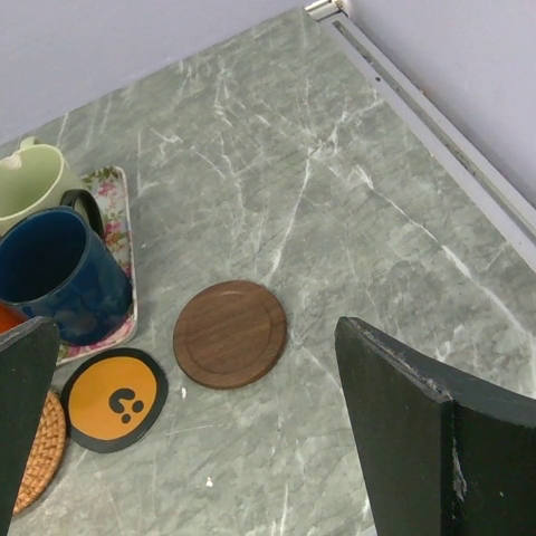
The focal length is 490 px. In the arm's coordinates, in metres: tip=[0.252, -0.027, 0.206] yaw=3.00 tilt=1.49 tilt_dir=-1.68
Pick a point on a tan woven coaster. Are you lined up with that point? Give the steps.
Tan woven coaster: at (46, 455)
Going straight down, the gripper lands at: (307, 470)
Error right in the picture ≈ -0.192 m
Error up in the picture ≈ 0.020 m
Picture right, in the arm's axes = (cos(yaw), sin(yaw)) = (cos(3.00), sin(3.00)) = (-0.990, 0.141)
Picture up, in the arm's axes = (-sin(yaw), cos(yaw)) = (-0.141, -0.990)
Move = error right × picture right + error up × picture up = -0.192 × (-0.990, 0.141) + 0.020 × (-0.141, -0.990) = (0.187, -0.047) m
Target = tip + move = (0.252, -0.027) + (0.187, -0.047) = (0.439, -0.074) m
Length of the move = √(0.187² + (-0.047)²) = 0.193 m
Lined up (within 0.02 m)? 0.193 ≥ 0.02, so no
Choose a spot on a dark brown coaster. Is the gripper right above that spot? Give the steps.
Dark brown coaster: at (230, 335)
Going straight down, the gripper lands at: (307, 470)
Error right in the picture ≈ -0.047 m
Error up in the picture ≈ 0.099 m
Picture right, in the arm's axes = (cos(yaw), sin(yaw)) = (cos(3.00), sin(3.00)) = (-0.990, 0.141)
Picture up, in the arm's axes = (-sin(yaw), cos(yaw)) = (-0.141, -0.990)
Move = error right × picture right + error up × picture up = -0.047 × (-0.990, 0.141) + 0.099 × (-0.141, -0.990) = (0.033, -0.105) m
Target = tip + move = (0.252, -0.027) + (0.033, -0.105) = (0.285, -0.132) m
Length of the move = √(0.033² + (-0.105)²) = 0.110 m
Lined up (within 0.02 m)? 0.110 ≥ 0.02, so no
